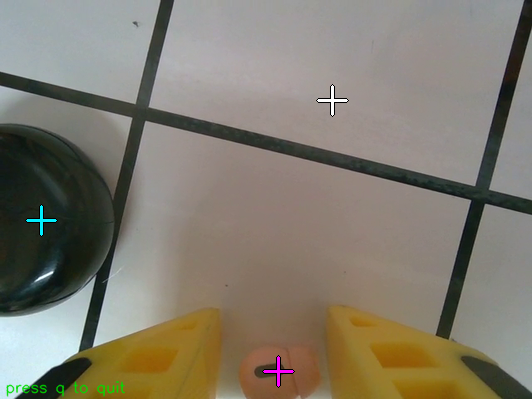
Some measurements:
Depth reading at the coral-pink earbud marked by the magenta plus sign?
About 8.3 cm from the camera.

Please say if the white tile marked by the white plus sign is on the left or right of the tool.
Right, that's it.

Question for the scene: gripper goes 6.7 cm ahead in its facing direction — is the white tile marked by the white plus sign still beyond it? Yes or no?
No.

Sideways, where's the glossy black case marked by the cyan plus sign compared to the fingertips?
5.7 cm left or so.

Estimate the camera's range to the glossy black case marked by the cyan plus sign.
Close to 7.9 cm.

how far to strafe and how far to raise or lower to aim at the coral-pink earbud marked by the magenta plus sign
The move is 0.1 cm right and 0.3 cm down.

